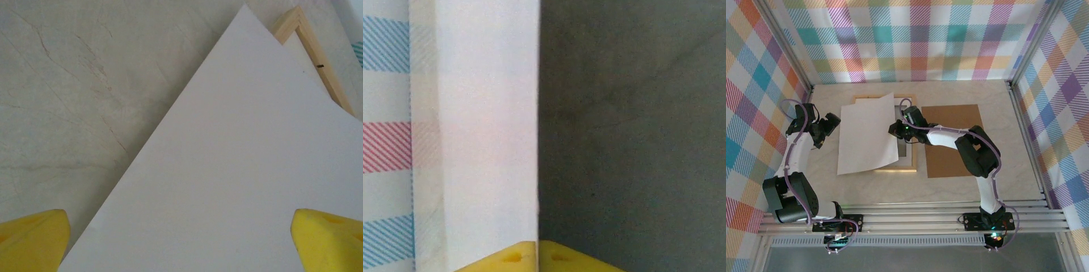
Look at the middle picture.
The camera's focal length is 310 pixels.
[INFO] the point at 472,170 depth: 30.8 cm
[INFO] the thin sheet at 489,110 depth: 27.4 cm
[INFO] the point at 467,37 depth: 30.5 cm
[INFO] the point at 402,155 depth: 54.7 cm
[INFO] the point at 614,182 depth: 16.7 cm
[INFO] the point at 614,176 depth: 16.6 cm
